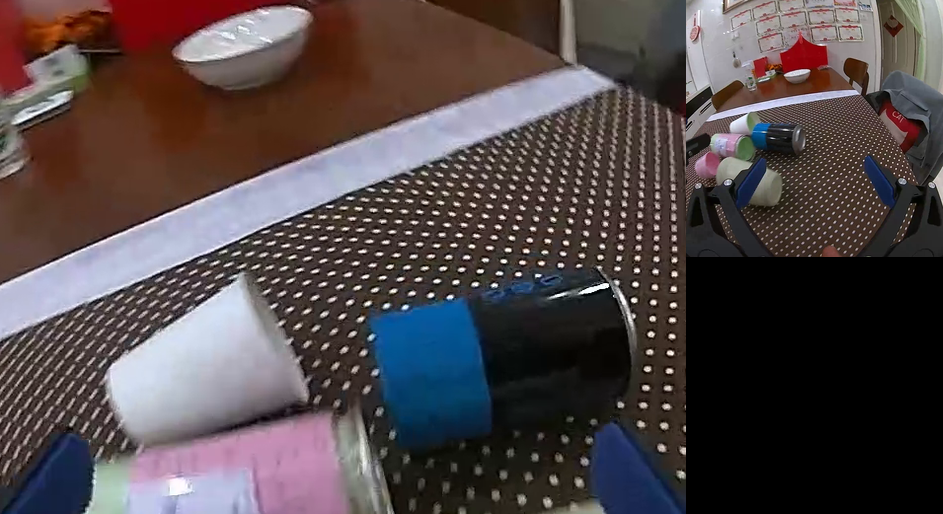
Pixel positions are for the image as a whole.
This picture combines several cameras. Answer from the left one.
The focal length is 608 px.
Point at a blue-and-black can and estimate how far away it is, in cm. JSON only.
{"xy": [506, 355], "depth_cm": 24.1}
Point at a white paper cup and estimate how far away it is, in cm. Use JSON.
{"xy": [205, 371], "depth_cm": 27.4}
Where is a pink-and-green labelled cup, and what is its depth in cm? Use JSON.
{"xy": [234, 507], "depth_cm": 20.8}
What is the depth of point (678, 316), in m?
0.300
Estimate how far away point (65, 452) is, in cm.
9.9
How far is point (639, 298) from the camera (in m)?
0.317
